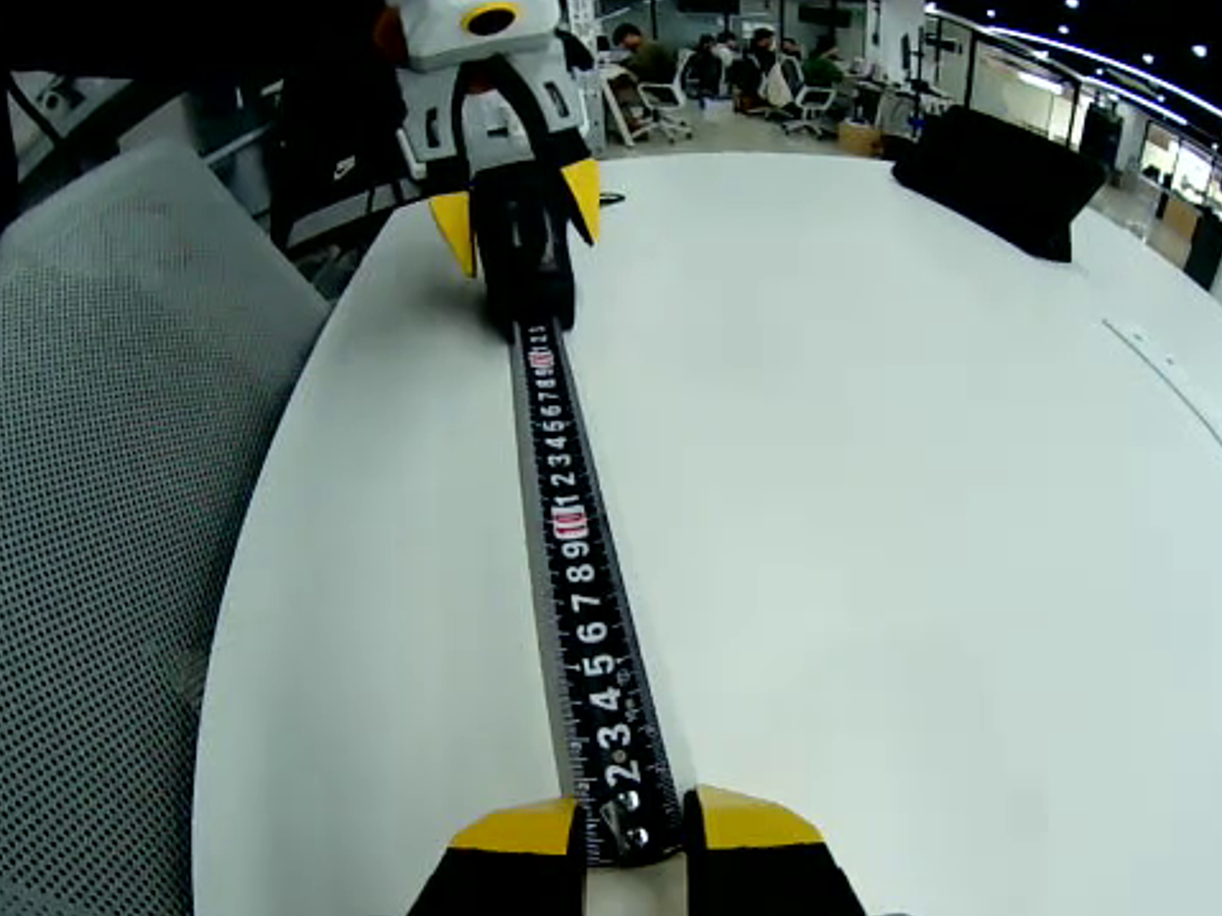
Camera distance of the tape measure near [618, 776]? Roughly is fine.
0.12 metres
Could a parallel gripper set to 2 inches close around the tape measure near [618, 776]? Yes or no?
yes
